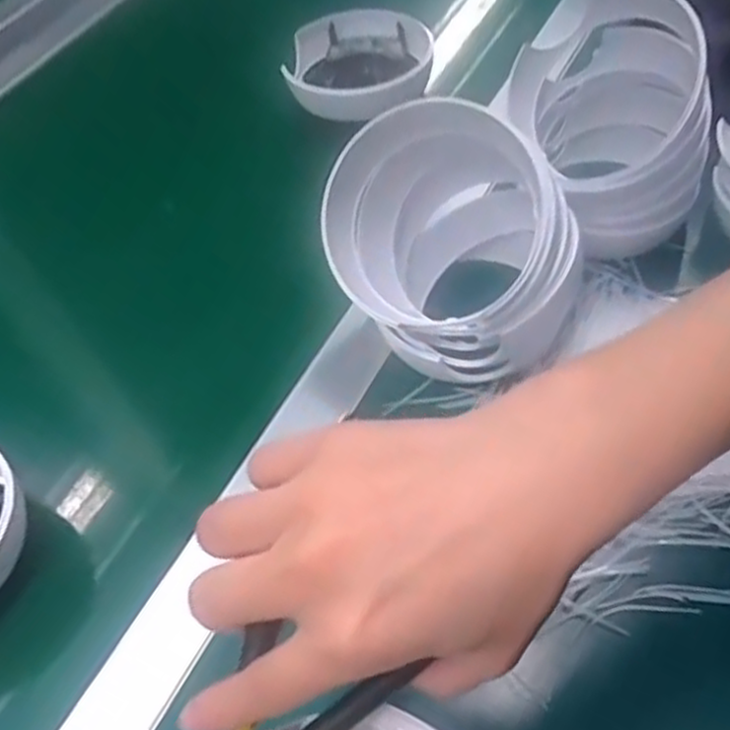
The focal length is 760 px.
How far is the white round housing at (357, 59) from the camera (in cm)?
60.1
